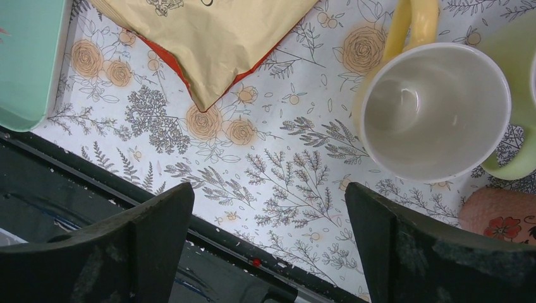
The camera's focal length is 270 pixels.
**Question:** If the robot moves its gripper to the right, does the gripper move away from the yellow mug near column 430, row 113? Reply YES or NO.
**Answer:** NO

**Question:** how far and which way, in camera directions (left/right, up/down, forward/back), is the yellow mug near column 430, row 113 from the green mug near column 509, row 47?
**Answer:** 0.9 cm left, then 3.0 cm down, then 6.5 cm forward

